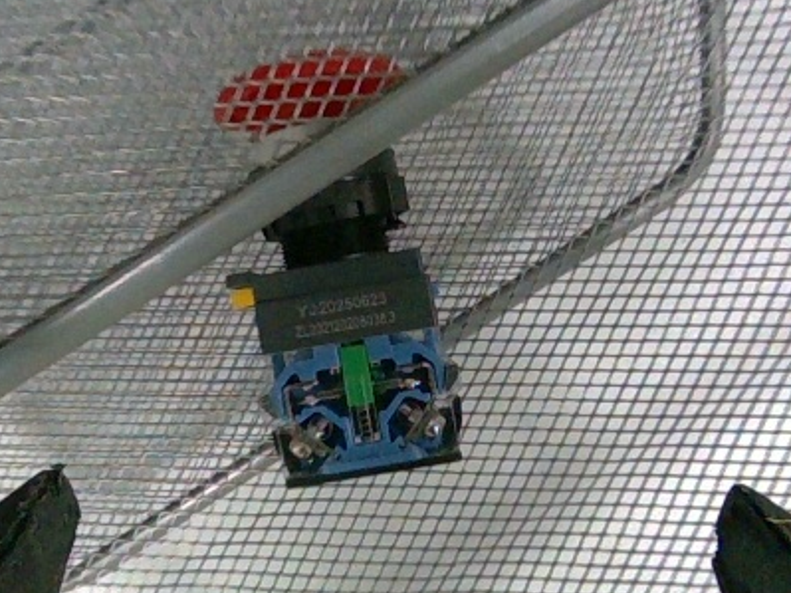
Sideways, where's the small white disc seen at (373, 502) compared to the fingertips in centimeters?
I don't see a small white disc.

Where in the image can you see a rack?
(272, 207)

